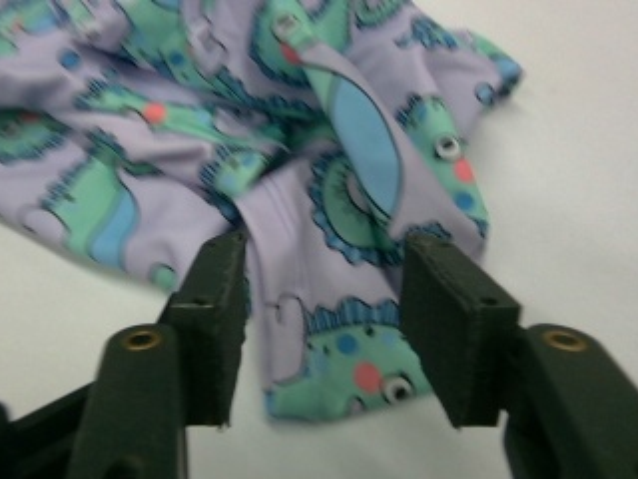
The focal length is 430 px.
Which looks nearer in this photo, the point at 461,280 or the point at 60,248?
the point at 461,280

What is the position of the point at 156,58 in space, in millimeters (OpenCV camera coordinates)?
(-70, -78, 181)

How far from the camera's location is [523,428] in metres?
0.07

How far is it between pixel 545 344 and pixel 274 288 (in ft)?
0.30

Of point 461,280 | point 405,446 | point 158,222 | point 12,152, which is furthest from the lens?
point 12,152

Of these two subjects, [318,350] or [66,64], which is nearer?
[318,350]

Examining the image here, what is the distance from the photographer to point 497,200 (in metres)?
0.17

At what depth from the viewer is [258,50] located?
163mm

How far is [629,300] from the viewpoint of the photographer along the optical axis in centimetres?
15.1

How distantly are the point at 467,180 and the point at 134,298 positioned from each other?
0.11 meters

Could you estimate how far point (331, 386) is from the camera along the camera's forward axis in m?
0.13

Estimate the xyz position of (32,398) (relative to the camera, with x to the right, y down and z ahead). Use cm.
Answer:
(-8.5, 4.7, 12.2)

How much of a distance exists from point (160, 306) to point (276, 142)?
0.241 feet

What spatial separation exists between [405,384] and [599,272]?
0.08 m

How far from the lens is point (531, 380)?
0.210 ft

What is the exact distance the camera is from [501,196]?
0.17 meters

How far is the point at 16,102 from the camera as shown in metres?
0.16

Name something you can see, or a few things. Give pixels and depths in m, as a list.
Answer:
- fabric (333, 330): 0.136 m
